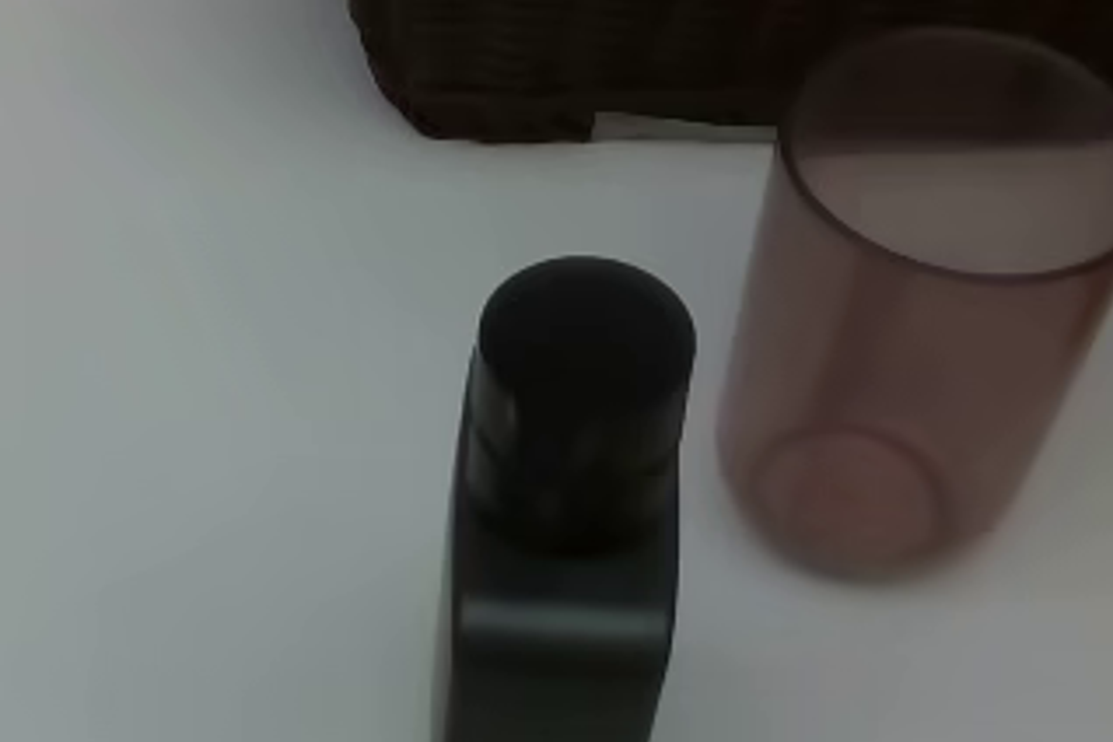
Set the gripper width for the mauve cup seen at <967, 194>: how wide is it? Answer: ~2.4 in
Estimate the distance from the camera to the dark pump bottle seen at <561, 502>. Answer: ~12.1 in
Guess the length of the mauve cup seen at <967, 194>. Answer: ~4.2 in
